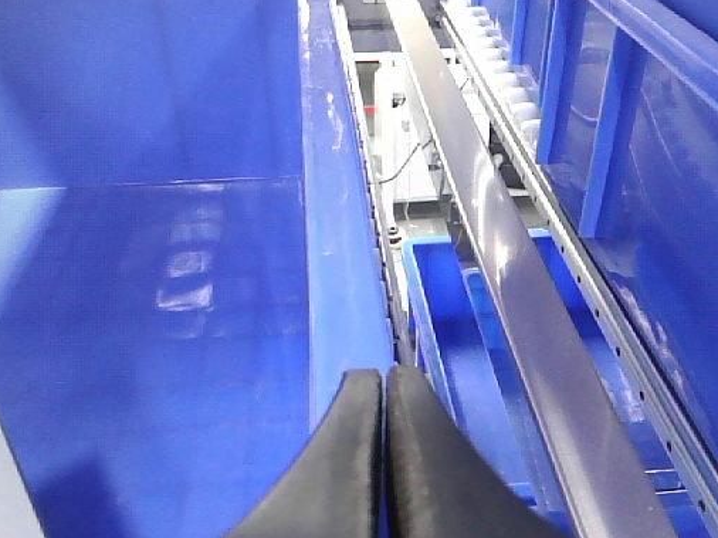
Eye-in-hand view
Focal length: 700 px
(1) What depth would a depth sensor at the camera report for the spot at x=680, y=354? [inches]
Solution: 14.0
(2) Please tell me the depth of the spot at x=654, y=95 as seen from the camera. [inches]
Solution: 14.2
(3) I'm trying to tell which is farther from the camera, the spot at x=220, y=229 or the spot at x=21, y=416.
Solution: spot at x=220, y=229
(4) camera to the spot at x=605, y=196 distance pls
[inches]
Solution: 17.2
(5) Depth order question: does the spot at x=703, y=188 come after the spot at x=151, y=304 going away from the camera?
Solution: No.
